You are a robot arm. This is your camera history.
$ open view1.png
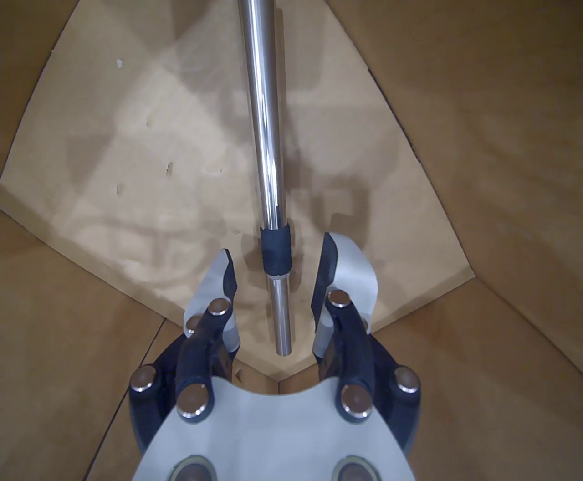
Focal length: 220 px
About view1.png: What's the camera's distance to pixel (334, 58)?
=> ~99 mm.
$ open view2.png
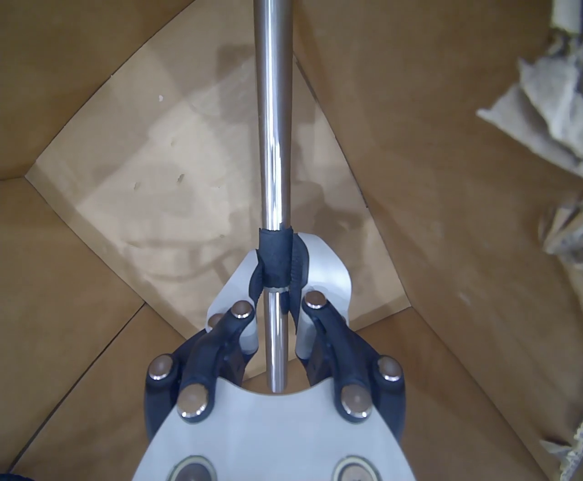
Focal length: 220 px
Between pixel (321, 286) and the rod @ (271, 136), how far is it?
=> ~69 mm.
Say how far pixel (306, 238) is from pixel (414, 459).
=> ~157 mm.
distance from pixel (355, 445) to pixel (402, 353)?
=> ~171 mm.
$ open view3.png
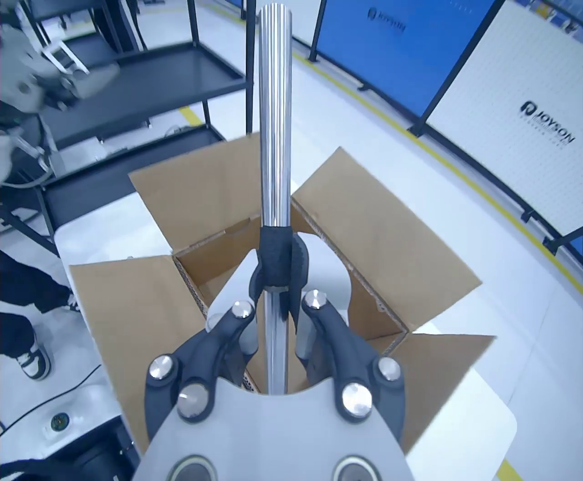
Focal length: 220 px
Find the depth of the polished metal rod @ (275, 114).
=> ~103 mm.
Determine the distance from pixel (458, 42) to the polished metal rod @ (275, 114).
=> ~2249 mm.
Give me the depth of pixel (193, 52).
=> ~719 mm.
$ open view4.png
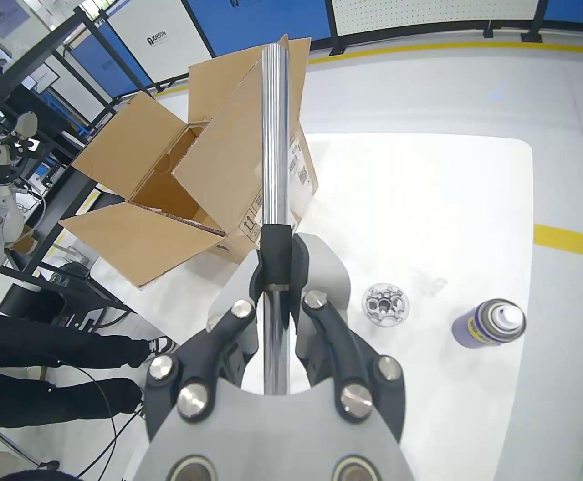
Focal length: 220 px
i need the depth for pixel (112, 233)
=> ~325 mm.
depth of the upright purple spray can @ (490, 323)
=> ~209 mm.
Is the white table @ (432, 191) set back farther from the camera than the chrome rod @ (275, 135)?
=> Yes.
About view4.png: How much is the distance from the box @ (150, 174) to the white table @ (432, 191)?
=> ~561 mm.
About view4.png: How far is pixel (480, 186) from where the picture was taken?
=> ~358 mm.
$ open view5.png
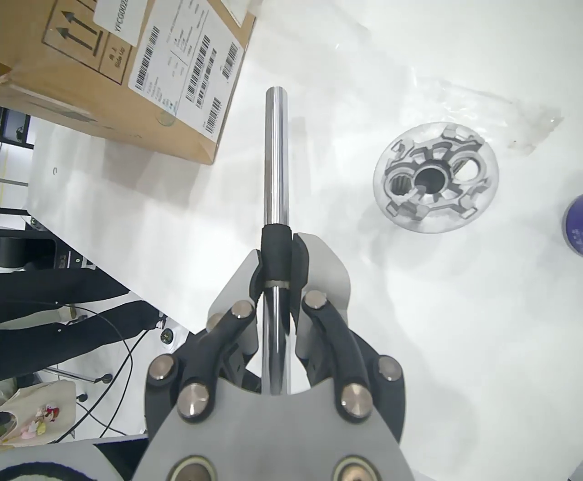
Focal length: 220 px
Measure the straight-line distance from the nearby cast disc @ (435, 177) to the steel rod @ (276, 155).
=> ~91 mm.
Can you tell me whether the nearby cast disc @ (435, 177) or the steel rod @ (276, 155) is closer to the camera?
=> The nearby cast disc.
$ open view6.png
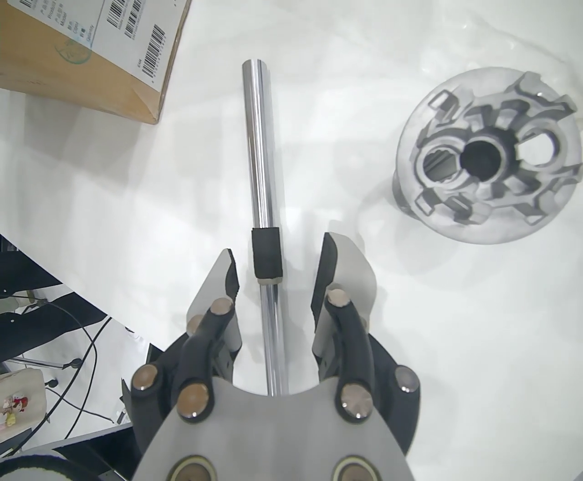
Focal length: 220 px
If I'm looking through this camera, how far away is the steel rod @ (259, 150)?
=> ~137 mm.
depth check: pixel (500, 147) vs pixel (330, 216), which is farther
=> Pixel (330, 216).
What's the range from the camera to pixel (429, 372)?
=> ~132 mm.
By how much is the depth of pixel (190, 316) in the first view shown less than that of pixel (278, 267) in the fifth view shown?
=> 32 mm.
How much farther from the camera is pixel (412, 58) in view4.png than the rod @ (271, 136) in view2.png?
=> 1442 mm.
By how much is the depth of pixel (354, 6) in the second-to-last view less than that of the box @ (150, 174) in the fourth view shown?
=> 290 mm.
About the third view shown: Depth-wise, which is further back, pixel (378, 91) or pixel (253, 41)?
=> Pixel (378, 91).
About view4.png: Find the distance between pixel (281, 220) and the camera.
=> ~121 mm.
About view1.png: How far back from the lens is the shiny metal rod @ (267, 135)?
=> ~102 mm.
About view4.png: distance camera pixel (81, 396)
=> ~753 mm.
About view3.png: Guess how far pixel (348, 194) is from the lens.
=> ~357 mm.
